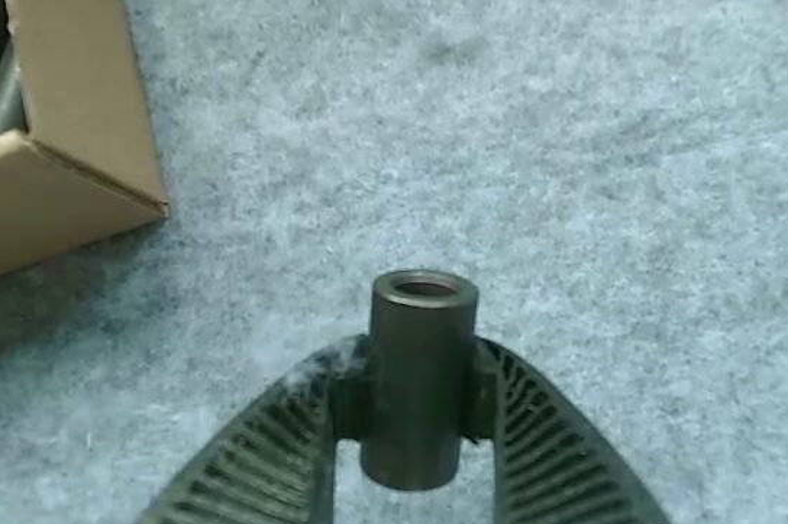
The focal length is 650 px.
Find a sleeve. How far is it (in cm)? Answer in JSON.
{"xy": [420, 369], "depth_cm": 10.9}
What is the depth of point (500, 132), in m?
0.168
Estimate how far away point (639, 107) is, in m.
0.166
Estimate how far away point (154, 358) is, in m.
0.164
